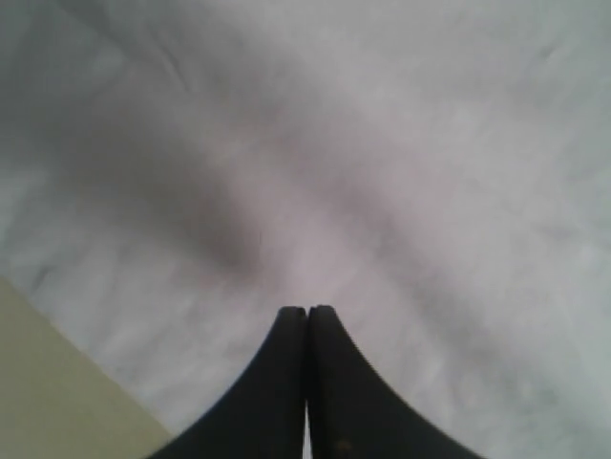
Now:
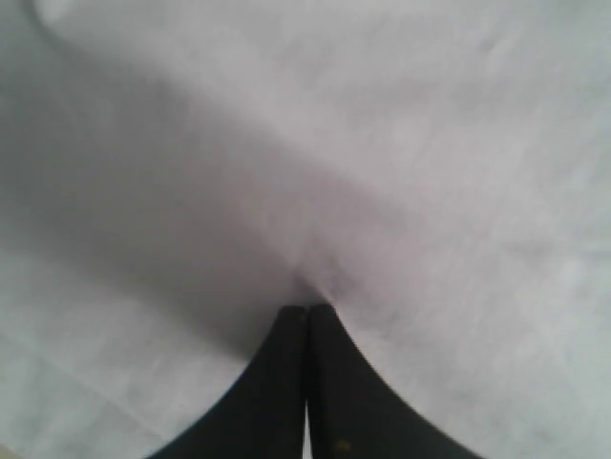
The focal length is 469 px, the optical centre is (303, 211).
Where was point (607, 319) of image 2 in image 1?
out of view
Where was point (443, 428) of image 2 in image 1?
[463, 380]
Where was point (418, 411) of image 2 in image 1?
[443, 363]
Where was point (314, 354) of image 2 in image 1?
on the gripper
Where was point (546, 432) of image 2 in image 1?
[553, 392]
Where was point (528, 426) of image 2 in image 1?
[538, 385]
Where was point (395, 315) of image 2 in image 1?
[431, 278]
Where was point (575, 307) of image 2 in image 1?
[589, 284]
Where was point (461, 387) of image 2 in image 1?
[482, 346]
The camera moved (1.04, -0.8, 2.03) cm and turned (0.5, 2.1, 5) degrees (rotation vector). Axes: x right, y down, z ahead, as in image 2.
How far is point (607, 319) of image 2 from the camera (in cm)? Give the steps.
In image 1: out of view, so can't triangulate
Estimated depth ~ 11.1 cm
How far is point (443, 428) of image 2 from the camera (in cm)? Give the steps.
In image 1: (463, 380)
Lens distortion: small
With the camera's turn undone = (463, 380) rotated by (-0.5, -2.1, -5) degrees = (459, 369)
Disparity in y = 369 - 428 = -59 px
Pixels from centre = 369 - 211 = 158 px
Depth = (focal length * move down - pixels from centre * move ahead) / disparity = (469 * (-0.8) - 158 * 2.03) / (-59) = (-375.2 - 320.74) / (-59) = -695.94 / (-59) = 11.8 cm
